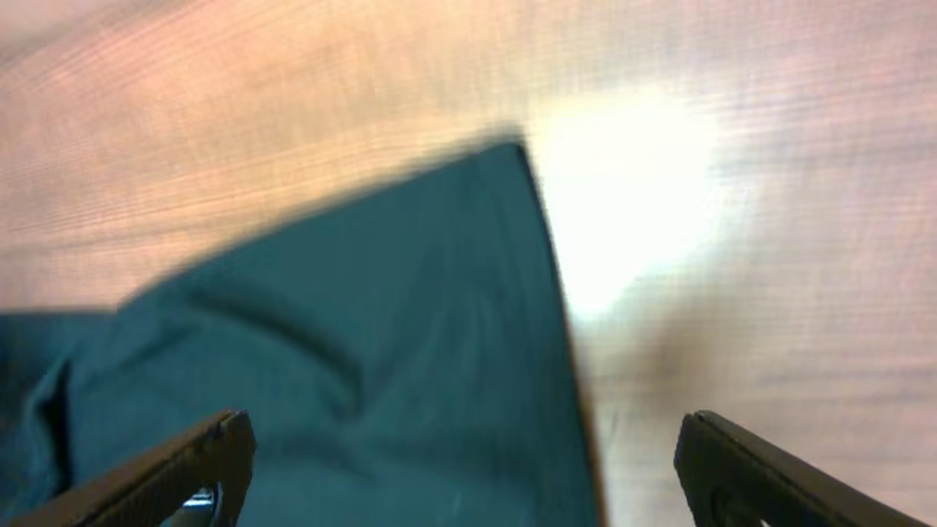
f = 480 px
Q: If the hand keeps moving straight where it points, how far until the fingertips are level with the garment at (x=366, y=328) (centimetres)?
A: 15.0 centimetres.
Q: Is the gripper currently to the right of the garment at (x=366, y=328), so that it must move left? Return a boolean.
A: True
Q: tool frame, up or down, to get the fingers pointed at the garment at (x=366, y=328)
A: Down.
